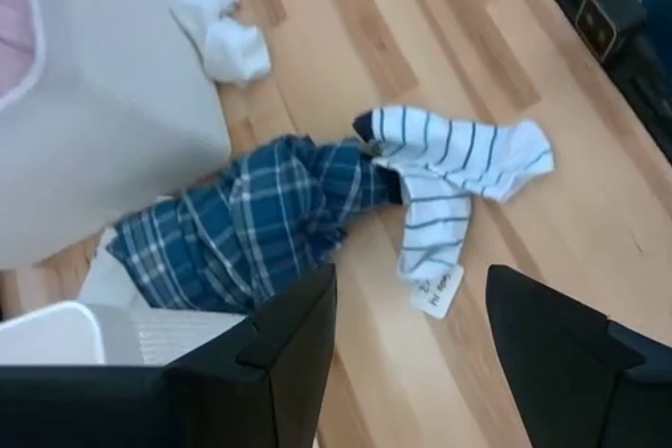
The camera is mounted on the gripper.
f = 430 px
Input: In the camera image, with column numbers increasing leftward, does the paper tag at (431, 294) have a larger or smaller column number than the gripper?
Output: smaller
Input: For a grab at the centre of this view, which way should the robot correct to get the blue plaid garment at (220, 247), left or right?
Output: left
Input: Swinging the camera to the right, is the blue plaid garment at (220, 247) lost from view earlier or later than the middle of the current shot?
Output: earlier
